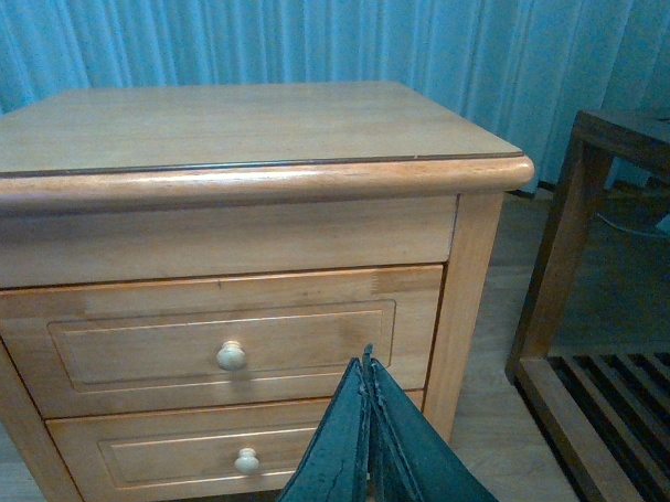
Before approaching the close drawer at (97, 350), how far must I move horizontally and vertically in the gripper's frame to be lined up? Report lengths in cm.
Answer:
Left 19.8 cm, down 17.8 cm.
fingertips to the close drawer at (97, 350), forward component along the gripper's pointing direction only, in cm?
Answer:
21.4 cm.
